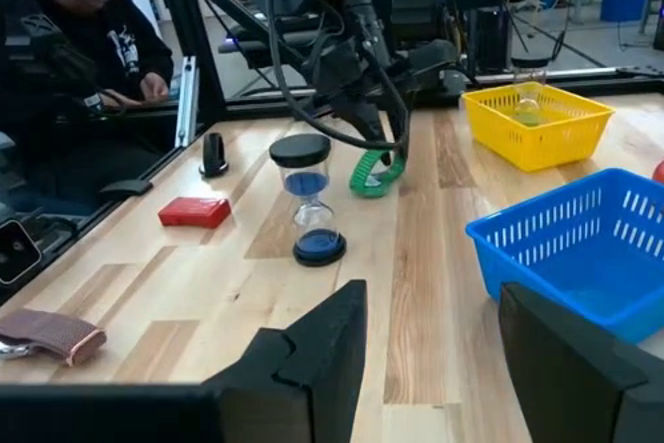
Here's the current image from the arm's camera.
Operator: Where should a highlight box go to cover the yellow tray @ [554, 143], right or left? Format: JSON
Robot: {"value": "right"}
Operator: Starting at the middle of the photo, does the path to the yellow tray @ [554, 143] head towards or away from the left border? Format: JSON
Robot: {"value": "away from"}
